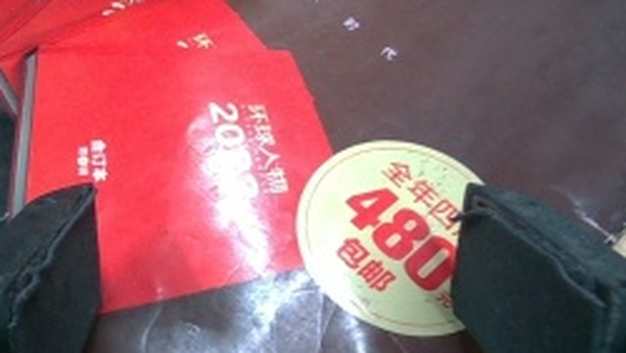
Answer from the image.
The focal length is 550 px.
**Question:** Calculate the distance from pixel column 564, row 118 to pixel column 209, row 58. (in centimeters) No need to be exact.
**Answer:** 8 cm

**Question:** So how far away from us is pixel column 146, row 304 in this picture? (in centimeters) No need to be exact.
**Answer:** 10 cm or so.

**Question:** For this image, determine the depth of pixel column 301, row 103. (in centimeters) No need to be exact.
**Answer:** About 13 cm from the camera.

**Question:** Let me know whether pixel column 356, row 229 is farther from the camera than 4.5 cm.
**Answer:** yes

